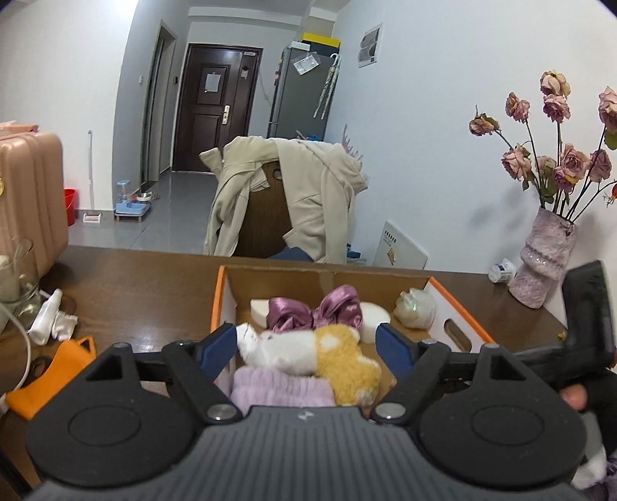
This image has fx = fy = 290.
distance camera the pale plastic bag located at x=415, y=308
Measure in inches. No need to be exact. Approximately 16 inches.
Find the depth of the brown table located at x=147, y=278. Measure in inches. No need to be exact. Approximately 16 inches.
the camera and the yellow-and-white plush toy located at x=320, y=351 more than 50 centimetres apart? No.
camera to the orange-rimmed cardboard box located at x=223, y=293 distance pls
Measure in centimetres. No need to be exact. Approximately 32 centimetres.
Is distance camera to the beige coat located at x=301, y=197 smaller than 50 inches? Yes.
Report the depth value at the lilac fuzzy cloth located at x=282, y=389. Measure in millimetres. Approximately 240 millimetres.
